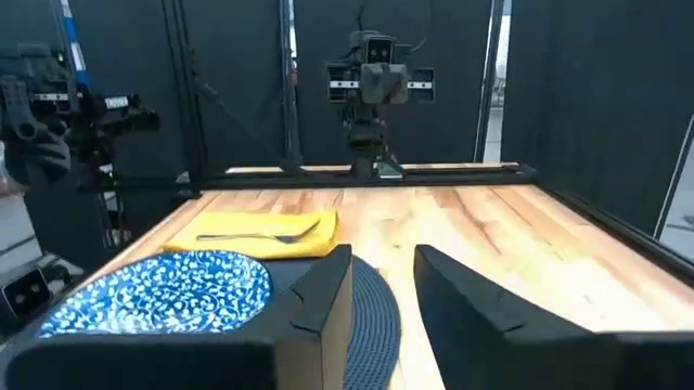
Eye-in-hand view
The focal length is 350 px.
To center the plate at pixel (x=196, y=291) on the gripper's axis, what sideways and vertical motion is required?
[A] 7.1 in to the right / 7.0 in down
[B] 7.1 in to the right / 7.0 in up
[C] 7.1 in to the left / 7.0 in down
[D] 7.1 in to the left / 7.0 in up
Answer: [C]
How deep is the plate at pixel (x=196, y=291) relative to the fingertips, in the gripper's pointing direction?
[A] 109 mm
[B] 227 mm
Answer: [B]
